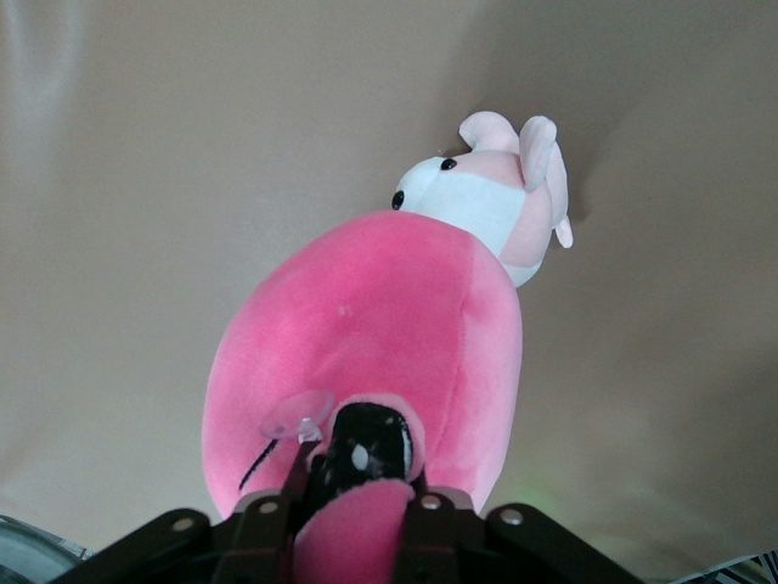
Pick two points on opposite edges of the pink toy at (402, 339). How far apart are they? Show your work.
Physical size ≈ 11.1 cm
Edges: (322, 236), (501, 466)
Size in pixels = √((501 − 322)² + (466 − 236)²) = 291 px
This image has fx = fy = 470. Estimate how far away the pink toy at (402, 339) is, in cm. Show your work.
Distance from the camera = focal length × physical size ÷ size in pixels = 470 × 11.1 ÷ 291 = 17.9 cm
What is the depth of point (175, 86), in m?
0.449
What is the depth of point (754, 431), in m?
0.568
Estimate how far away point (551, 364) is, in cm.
56.0
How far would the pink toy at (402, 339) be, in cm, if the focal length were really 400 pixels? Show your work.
Distance from the camera = focal length × physical size ÷ size in pixels = 400 × 11.1 ÷ 291 = 15.3 cm
